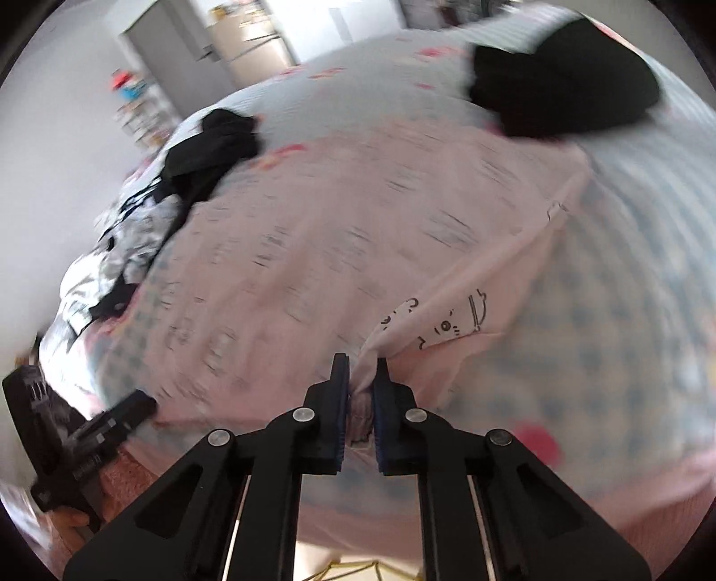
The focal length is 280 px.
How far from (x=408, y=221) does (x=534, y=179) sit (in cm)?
13.7

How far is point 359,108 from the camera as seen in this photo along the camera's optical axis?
416 mm

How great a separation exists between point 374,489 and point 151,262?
0.43 metres

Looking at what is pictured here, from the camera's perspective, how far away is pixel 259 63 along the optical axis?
1475mm

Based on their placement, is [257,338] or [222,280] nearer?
[257,338]

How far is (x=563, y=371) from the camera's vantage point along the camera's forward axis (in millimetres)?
121

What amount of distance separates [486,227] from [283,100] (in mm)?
754

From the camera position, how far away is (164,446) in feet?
0.58

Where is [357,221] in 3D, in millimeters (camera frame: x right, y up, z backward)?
(1, 62, -242)

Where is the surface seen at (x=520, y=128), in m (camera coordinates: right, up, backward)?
(0.195, 0.194, -0.243)

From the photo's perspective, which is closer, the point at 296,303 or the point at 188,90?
the point at 296,303

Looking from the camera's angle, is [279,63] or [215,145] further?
[279,63]

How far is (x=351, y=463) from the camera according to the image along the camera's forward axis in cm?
14.1

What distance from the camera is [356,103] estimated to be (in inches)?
17.26

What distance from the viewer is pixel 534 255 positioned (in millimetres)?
157

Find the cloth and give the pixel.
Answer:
(447, 322)

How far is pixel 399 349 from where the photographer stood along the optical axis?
4.85 inches

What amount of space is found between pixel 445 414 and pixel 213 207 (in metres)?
0.42
